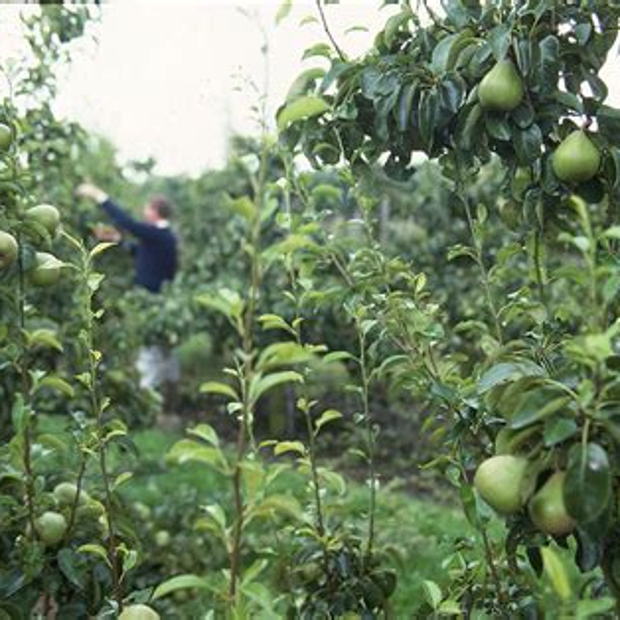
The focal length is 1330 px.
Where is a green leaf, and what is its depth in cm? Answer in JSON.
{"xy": [587, 482], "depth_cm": 169.0}
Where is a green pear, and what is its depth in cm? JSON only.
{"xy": [551, 508], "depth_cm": 177.7}
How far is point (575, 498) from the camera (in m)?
1.690
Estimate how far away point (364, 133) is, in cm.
246.6
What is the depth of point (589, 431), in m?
1.755
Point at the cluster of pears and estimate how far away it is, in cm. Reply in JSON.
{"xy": [553, 510], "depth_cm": 177.7}
